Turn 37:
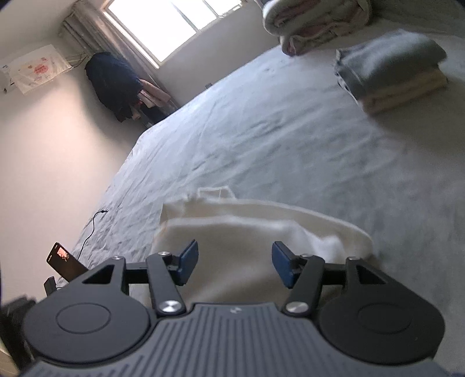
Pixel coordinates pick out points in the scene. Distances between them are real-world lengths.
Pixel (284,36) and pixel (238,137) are 1.9 ft apart.
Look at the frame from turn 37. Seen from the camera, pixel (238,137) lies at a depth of 1.7 ft.
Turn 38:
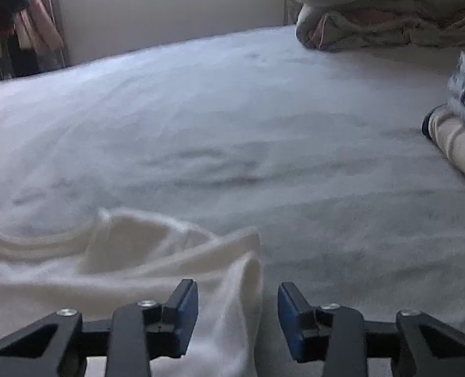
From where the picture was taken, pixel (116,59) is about 3.8 ft away.
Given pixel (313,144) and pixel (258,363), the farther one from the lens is pixel (313,144).
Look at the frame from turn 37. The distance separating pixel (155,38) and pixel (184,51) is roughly 1.5 ft.
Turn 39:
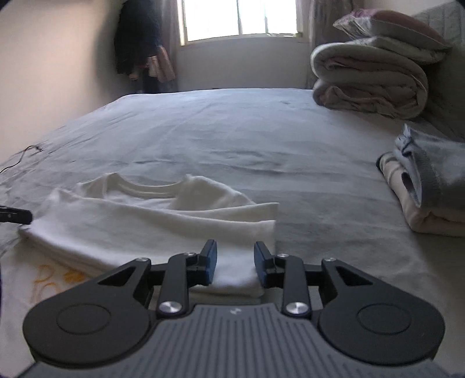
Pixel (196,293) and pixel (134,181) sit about 0.8 ft from each other.
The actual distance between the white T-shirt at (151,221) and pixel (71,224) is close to 0.4 ft.
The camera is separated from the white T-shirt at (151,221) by 0.6 ft.
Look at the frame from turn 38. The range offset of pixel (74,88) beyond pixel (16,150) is 1.2 ft.
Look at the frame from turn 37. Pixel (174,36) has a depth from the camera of 6.4 ft.
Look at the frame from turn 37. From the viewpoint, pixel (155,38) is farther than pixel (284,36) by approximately 4.1 ft.
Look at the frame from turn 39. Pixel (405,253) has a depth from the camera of 0.5 ft.
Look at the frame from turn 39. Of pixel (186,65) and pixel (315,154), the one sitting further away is pixel (186,65).
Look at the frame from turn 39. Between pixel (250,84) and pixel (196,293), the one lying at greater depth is pixel (250,84).
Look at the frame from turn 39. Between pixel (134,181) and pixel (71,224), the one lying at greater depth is pixel (134,181).
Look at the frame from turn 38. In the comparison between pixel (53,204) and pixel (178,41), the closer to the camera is pixel (53,204).
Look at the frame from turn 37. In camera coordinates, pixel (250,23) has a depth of 5.6 ft.
